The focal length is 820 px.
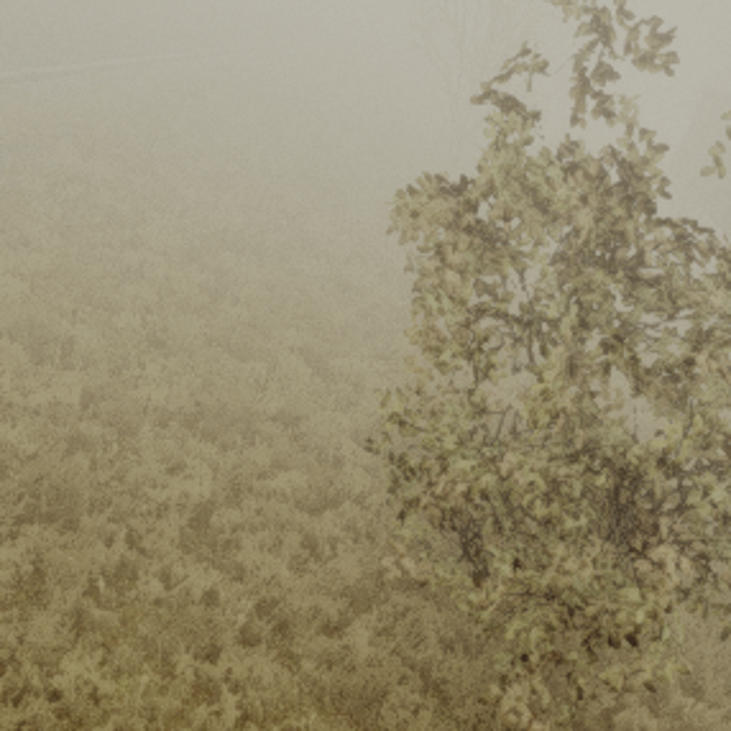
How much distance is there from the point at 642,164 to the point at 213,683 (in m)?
5.64

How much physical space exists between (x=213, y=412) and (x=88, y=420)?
4.88ft

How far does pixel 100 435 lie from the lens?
9.52 meters

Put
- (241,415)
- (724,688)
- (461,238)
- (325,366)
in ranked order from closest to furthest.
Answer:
(461,238)
(724,688)
(241,415)
(325,366)

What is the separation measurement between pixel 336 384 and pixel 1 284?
4.51 m

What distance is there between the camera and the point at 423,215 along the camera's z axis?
6255 mm

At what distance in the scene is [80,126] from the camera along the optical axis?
1945 cm

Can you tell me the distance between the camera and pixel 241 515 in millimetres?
8562

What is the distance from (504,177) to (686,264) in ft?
6.05

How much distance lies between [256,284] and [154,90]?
12.4 m

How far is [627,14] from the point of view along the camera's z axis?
20.9 ft

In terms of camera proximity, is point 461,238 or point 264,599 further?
point 264,599

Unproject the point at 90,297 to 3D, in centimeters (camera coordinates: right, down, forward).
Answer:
(-378, -85, 1225)

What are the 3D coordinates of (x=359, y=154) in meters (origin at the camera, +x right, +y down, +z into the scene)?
(-0.02, -6.23, 26.09)

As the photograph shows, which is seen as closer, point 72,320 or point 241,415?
point 241,415

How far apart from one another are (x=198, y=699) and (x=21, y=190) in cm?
1094

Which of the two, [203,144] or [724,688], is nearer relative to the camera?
[724,688]

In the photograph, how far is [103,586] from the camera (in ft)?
23.8

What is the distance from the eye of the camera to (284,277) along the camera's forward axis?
15271 mm

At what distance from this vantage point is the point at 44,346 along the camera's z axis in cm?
1094

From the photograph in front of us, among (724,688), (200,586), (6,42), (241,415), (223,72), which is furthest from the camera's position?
(223,72)

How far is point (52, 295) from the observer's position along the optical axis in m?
12.1

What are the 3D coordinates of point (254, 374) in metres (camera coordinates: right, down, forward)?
(-1.45, 0.20, 11.44)
